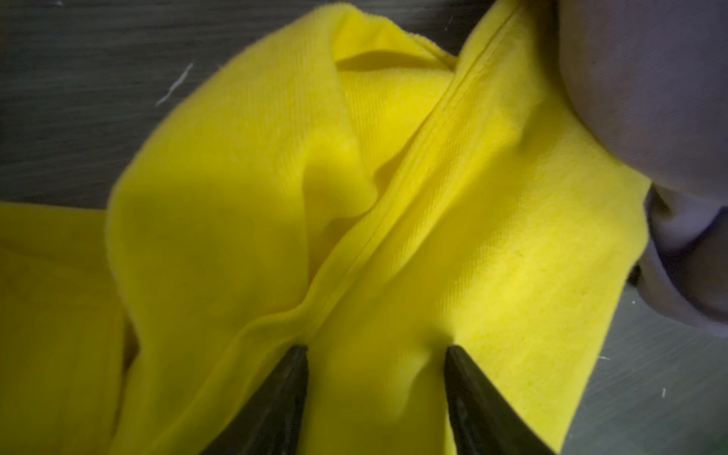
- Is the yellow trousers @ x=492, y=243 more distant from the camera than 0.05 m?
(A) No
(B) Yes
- B
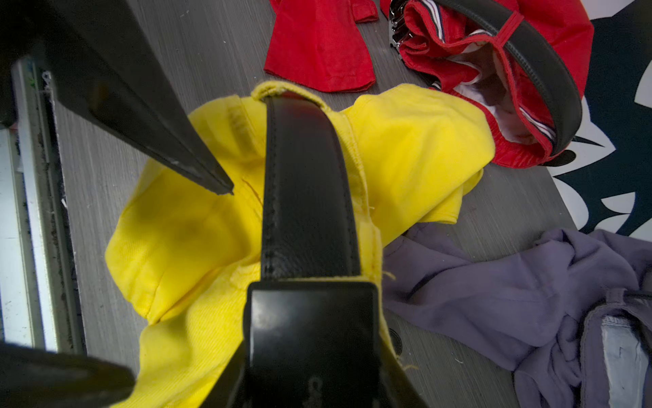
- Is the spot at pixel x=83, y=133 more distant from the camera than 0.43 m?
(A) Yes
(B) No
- B
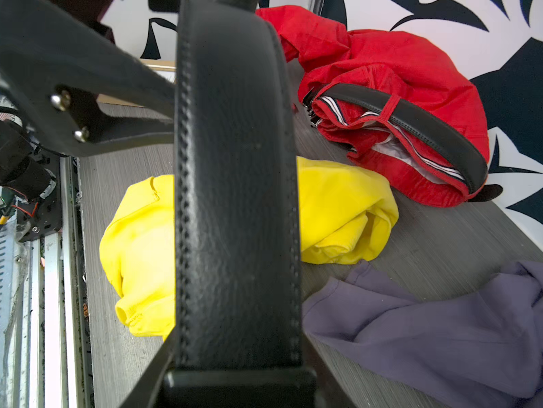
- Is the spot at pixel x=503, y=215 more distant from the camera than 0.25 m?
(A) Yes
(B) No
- A
